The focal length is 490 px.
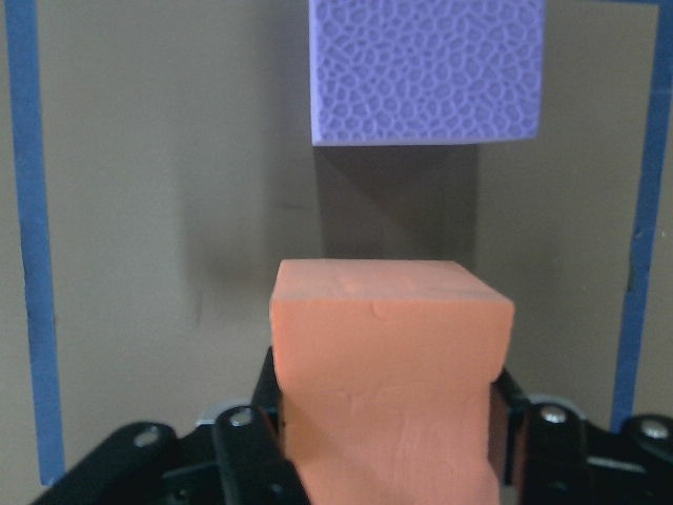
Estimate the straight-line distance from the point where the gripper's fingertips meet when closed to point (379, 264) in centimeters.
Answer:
3.6

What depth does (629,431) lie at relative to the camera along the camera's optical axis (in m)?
0.102

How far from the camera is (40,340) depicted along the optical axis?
7.44 inches

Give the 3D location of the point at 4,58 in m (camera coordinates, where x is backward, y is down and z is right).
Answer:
(-0.173, -0.068, -0.120)

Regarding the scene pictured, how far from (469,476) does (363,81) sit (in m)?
0.109

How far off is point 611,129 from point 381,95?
0.123 m

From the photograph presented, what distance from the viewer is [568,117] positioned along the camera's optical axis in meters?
0.195

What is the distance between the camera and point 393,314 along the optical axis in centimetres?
12.6

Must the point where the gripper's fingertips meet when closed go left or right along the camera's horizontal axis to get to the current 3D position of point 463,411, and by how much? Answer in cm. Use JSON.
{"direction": "right", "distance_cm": 2.0}

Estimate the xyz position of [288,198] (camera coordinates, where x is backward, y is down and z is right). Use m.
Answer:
(-0.190, -0.020, -0.022)

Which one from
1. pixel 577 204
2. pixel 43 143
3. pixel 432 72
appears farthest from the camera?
pixel 577 204

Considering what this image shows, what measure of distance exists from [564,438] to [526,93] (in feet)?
0.277

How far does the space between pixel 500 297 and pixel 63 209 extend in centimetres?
15.7

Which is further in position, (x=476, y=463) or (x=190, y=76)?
(x=190, y=76)

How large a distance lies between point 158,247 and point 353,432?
0.345ft

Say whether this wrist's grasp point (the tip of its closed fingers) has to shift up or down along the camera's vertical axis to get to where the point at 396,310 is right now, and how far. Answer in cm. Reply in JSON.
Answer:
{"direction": "up", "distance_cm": 2.3}

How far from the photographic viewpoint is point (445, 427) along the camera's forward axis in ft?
0.434

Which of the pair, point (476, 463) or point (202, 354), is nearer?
point (476, 463)

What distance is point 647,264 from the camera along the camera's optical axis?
20.8cm

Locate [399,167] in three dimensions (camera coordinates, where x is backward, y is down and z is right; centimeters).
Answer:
(-19.2, -3.2, 2.1)

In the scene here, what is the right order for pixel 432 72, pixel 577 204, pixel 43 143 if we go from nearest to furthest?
pixel 432 72 → pixel 43 143 → pixel 577 204

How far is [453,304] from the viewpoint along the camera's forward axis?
0.126 m

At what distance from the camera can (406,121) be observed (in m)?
0.126

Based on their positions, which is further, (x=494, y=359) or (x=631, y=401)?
(x=631, y=401)

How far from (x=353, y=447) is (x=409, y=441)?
15 mm

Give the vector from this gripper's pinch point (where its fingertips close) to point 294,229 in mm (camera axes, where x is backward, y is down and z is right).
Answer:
(-33, -47, -31)

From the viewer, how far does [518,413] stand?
0.372 feet
